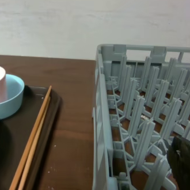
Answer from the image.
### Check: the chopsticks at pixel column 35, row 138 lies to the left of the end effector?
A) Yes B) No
A)

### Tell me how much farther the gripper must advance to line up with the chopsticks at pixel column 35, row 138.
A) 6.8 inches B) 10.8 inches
A)

